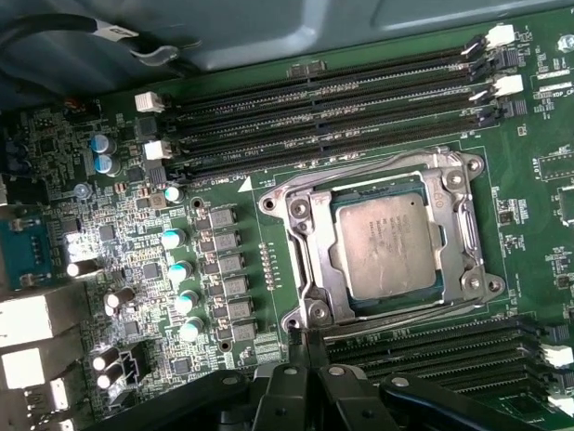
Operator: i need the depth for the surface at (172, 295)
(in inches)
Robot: 6.7 in
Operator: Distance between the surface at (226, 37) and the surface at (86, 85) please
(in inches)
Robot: 2.6 in
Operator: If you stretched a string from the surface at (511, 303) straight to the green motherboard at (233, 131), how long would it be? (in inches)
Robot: 6.0 in
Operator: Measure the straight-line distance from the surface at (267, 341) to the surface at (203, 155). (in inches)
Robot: 3.6 in
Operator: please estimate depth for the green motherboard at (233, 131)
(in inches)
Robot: 6.6 in
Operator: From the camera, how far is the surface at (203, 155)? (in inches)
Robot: 6.6 in
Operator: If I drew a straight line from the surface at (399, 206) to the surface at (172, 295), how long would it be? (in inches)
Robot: 4.4 in
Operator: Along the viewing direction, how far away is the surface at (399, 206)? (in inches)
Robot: 6.4 in
